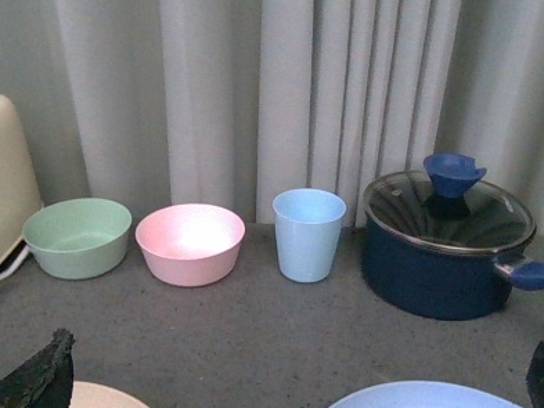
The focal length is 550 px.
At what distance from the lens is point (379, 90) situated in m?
0.610

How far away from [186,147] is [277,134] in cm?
10.8

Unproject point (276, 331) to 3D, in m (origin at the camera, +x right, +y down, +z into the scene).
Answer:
(0.004, 0.121, 0.519)

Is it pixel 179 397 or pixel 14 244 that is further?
pixel 14 244

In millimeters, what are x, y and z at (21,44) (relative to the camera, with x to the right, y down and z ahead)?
(-291, -185, 636)

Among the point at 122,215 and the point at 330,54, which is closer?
the point at 330,54

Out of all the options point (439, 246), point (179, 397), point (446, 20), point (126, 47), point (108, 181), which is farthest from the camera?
point (108, 181)

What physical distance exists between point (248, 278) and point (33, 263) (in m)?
0.244

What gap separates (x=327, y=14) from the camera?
56.9 centimetres

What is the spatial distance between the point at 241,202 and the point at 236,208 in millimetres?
10

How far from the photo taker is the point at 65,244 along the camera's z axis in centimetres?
63.2

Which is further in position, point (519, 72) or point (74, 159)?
point (74, 159)

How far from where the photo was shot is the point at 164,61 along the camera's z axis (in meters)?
0.608

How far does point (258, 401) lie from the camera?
1.443ft

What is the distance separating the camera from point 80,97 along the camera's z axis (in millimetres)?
630

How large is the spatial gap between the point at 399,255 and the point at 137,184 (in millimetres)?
353

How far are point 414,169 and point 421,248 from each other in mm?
176

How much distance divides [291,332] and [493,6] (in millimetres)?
401

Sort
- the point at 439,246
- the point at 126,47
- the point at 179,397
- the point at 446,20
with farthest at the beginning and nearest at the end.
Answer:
the point at 126,47 > the point at 446,20 > the point at 439,246 > the point at 179,397

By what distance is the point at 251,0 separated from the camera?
60.0 cm

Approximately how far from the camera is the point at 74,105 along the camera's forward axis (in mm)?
659

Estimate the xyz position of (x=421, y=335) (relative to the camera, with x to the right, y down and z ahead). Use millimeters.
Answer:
(141, 124, 519)

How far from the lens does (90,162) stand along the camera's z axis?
67.5 cm
